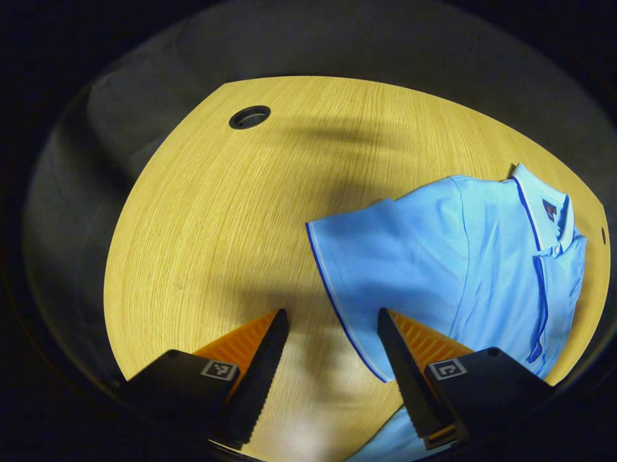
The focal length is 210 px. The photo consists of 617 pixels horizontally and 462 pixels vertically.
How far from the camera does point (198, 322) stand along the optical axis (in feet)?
0.541

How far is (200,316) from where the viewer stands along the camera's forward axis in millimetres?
167

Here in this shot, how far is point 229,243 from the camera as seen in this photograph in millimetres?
187

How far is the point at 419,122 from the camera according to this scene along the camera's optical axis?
211mm

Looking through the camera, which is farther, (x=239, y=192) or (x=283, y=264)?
(x=239, y=192)

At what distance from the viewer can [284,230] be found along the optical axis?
0.184m

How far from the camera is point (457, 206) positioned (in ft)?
0.538

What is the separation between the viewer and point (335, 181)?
0.638 feet

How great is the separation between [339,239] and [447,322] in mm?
130

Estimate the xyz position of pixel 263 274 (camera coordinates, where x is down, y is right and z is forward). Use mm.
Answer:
(42, -40, 173)

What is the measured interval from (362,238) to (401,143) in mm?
142

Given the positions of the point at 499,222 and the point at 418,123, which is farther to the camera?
the point at 418,123

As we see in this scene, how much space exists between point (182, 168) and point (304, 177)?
176 mm

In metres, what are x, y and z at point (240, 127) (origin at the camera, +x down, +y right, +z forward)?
(-0.160, -0.097, 0.239)

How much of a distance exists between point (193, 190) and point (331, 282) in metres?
0.194

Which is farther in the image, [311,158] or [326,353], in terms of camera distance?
[311,158]

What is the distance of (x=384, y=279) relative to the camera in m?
0.155
